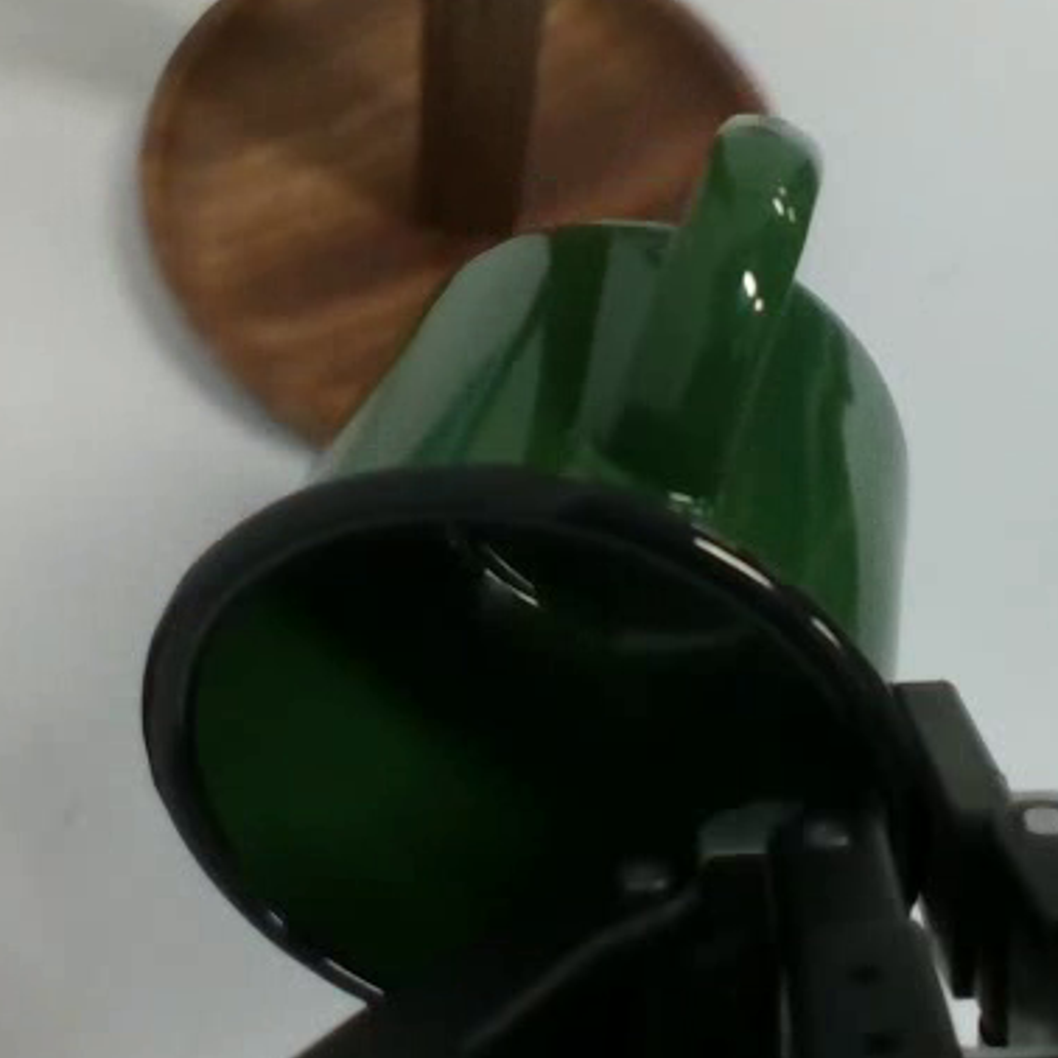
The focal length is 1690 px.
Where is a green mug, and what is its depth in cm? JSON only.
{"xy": [566, 614], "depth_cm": 24.4}
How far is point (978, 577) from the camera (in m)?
0.382
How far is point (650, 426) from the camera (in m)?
0.172
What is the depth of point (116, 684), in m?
0.342
